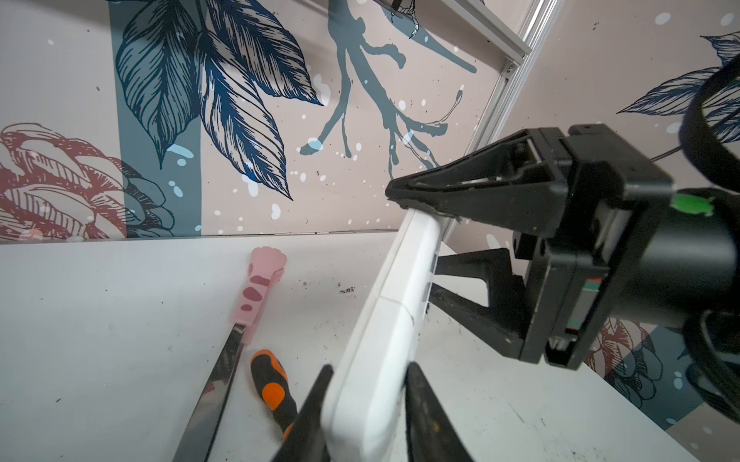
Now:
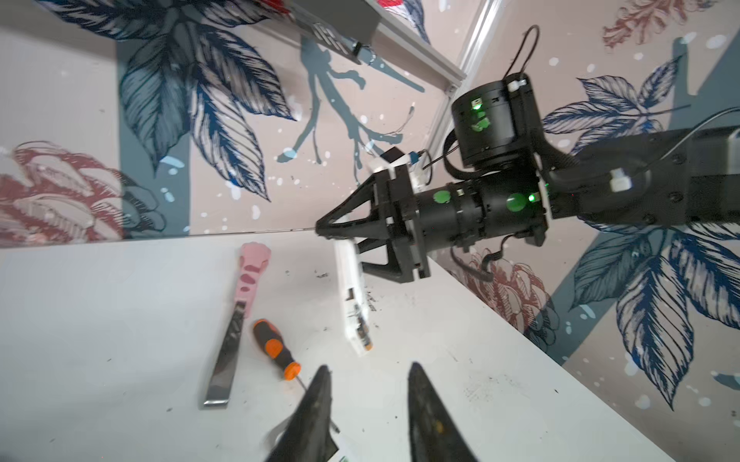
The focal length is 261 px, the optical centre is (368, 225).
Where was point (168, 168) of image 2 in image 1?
[176, 159]
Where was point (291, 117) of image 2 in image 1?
[317, 101]
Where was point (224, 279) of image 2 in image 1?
[228, 290]
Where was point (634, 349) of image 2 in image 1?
out of view
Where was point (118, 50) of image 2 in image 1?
[113, 14]
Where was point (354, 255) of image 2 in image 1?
moved
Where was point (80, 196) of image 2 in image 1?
[78, 188]
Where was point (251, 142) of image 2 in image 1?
[271, 130]
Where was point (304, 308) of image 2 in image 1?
[321, 334]
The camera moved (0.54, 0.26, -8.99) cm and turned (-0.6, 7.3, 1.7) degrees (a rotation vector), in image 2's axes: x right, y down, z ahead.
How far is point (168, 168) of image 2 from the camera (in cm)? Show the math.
In image 1: (176, 159)
Lens distortion: small
Corrected for the turn = (176, 159) rotated by (0.6, -7.3, -1.7) degrees = (116, 155)
Parallax in x = 116 − 168 = -52 px
Pixels from centre = 116 − 368 = -252 px
Depth = (focal length × move right − pixels from centre × move ahead) ÷ parallax = (261 × 0.54 − (-252) × (-8.99)) ÷ (-52) = (140.94 − 2265.48) ÷ (-52) = -2124.54 ÷ (-52) = 40.9 cm
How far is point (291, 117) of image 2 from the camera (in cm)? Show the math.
In image 1: (317, 101)
Lens distortion: small, but non-square pixels can throw off triangulation
Depth ≈ 49.6 cm
